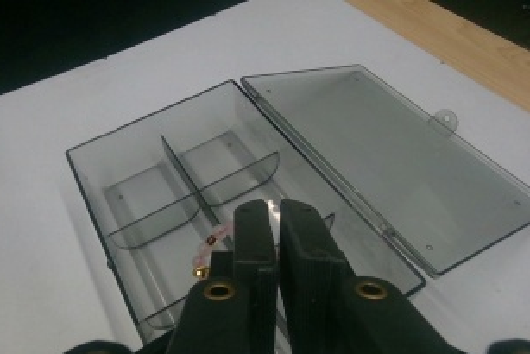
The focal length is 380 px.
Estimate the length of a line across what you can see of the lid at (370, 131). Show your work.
Real size ≈ 18.5 cm
Edge pixels: (304, 71), (491, 242)
Size in pixels = √((491 - 304)² + (242 - 71)²) = 253 px
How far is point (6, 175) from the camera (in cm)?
29.6
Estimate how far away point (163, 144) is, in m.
0.274
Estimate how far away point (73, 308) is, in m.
0.227
